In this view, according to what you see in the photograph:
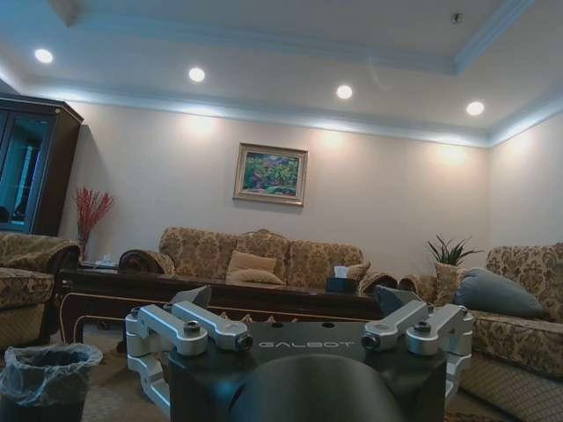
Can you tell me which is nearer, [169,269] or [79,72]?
[169,269]

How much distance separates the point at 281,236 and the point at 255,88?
165.2 cm

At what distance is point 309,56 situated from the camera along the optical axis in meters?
3.127

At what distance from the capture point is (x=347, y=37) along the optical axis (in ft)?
9.795

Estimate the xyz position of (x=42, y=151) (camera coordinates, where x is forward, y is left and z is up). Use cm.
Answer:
(340.6, 234.7, 64.1)

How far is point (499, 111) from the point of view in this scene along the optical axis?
3.745 metres

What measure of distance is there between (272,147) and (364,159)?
1.096 metres

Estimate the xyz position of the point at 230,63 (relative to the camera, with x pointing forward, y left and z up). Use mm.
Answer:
(3366, 463, 1490)

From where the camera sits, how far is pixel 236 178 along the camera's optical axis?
3.910m

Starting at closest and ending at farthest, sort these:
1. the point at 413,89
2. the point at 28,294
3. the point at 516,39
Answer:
the point at 28,294 → the point at 516,39 → the point at 413,89

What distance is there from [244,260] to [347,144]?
6.084 ft

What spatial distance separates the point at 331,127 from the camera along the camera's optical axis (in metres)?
4.101

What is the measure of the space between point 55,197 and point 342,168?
10.239 feet

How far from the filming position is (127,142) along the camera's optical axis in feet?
12.824

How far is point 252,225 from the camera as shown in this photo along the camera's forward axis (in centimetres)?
384.7

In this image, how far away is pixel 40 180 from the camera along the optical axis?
11.048ft

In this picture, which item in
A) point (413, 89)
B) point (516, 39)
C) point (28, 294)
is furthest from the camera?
point (413, 89)

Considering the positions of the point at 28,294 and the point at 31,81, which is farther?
the point at 31,81

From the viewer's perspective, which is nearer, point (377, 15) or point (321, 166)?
point (377, 15)

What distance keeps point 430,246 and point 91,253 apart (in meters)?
3.688

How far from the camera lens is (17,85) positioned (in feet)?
12.505

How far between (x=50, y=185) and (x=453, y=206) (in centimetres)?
441.0

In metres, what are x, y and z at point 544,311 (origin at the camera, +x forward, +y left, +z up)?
(2.030, -1.572, -0.567)
